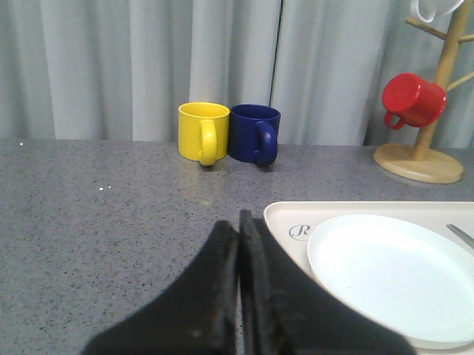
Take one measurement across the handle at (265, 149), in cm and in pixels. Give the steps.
True size ≈ 6.9 cm
Opposite edges: (264, 166), (268, 124)
Size in pixels = sqrt((268 - 264)^2 + (166 - 124)^2) = 42 px
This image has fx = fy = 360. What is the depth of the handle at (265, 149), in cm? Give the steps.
Depth = focal length * true size / size in pixels = 360 * 6.9 / 42 = 59.1 cm
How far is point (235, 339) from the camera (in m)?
0.087
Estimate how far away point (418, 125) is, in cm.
59.4
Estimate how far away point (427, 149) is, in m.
0.653
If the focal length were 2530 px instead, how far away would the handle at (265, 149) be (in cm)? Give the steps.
Depth = focal length * true size / size in pixels = 2530 * 6.9 / 42 = 415.6 cm
